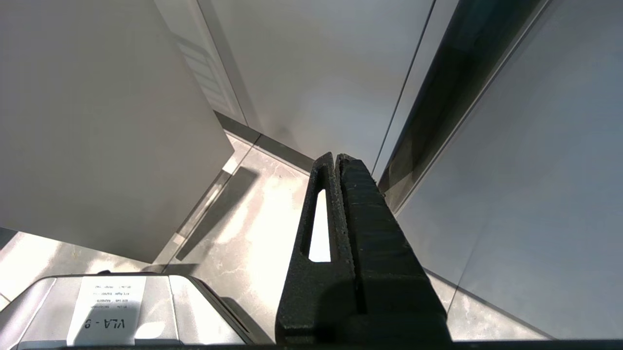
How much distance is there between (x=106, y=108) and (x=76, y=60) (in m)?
0.069

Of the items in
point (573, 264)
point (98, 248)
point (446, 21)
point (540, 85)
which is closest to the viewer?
point (540, 85)

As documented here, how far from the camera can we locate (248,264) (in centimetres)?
72.5

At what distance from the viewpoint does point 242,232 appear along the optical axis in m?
0.751

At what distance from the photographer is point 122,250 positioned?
556 millimetres

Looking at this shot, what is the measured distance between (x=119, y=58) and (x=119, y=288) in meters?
0.332

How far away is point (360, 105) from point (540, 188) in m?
0.238

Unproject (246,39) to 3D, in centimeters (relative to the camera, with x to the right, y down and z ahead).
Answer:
(-10.0, -20.2, 46.2)

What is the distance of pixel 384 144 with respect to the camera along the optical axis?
0.519m

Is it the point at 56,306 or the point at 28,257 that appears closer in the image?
the point at 56,306

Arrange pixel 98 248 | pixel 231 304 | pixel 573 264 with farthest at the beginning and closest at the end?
pixel 231 304, pixel 98 248, pixel 573 264

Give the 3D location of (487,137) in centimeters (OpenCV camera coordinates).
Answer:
(15.6, -3.4, 28.2)

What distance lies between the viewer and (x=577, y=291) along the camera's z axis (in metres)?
0.435

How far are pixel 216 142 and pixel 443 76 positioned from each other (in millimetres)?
479

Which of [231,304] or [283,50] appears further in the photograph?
[231,304]

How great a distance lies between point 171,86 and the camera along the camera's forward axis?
46.0 cm

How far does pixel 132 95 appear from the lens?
1.326 feet

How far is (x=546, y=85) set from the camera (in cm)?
21.3

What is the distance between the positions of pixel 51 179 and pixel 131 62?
0.164 meters

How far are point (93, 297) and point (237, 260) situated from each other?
1.001ft

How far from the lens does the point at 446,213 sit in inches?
17.23

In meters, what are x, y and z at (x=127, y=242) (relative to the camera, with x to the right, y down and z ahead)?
(-0.327, 0.116, 0.546)

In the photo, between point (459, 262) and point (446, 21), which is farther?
point (459, 262)
